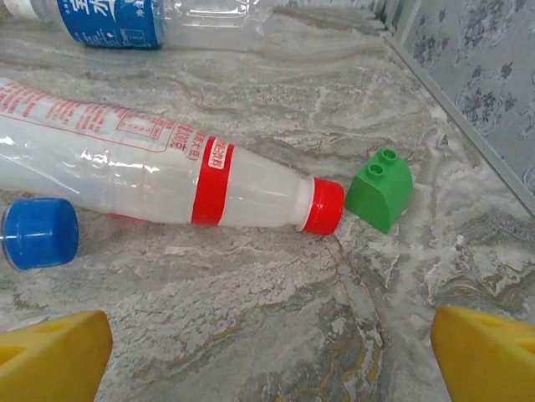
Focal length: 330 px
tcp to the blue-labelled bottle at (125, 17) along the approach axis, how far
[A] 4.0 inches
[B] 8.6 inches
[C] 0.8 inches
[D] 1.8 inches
[B]
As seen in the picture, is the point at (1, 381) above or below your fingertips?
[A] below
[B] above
[A]
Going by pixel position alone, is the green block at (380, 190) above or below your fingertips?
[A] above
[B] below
[A]
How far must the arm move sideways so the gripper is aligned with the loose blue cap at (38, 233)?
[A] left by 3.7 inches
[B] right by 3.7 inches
[A]
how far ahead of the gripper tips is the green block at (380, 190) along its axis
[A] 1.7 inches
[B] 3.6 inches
[B]
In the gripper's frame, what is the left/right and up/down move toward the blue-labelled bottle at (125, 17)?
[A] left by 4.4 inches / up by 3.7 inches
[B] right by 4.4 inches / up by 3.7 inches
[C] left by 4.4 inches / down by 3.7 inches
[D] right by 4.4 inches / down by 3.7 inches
[A]
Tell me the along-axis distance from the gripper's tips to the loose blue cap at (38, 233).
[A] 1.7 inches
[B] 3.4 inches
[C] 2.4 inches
[A]
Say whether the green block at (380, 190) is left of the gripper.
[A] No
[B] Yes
[A]
